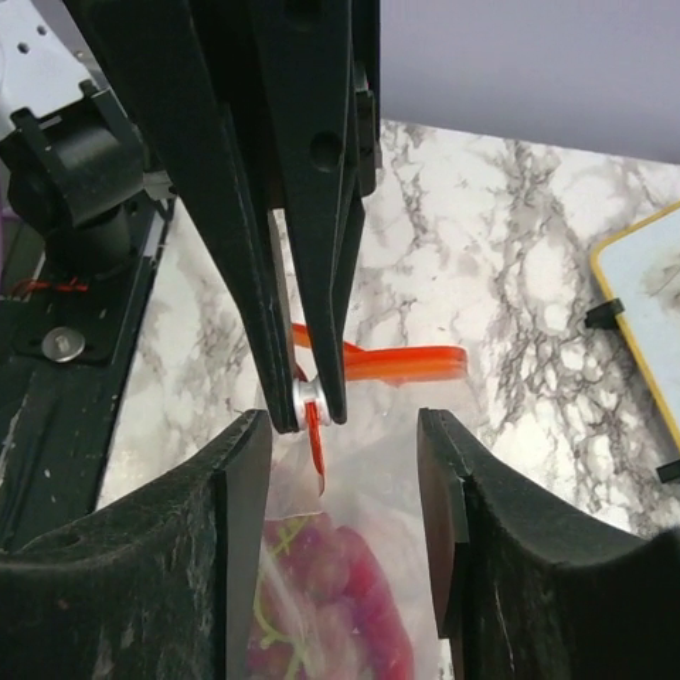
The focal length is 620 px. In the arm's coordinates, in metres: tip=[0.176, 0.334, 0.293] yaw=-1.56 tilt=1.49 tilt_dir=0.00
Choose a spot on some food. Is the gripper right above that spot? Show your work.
Food: pixel (326, 633)
Going straight down, the gripper lands at: (277, 630)
Error right in the image ≈ 0.029 m
Error up in the image ≈ -0.003 m
Image right, in the arm's axes = (cos(yaw), sin(yaw)) = (cos(-1.56), sin(-1.56)) = (0.011, -1.000)
Image up, in the arm's axes = (-sin(yaw), cos(yaw)) = (1.000, 0.011)
Move = error right · image right + error up · image up = 0.029 · (0.011, -1.000) + (-0.003) · (1.000, 0.011) = (-0.003, -0.029) m
Target = tip + move = (0.176, 0.334) + (-0.003, -0.029) = (0.173, 0.305) m
Distance to move = √((-0.003)² + (-0.029)²) = 0.029 m
Lined up (within 0.02 m)? 0.029 ≥ 0.02, so no
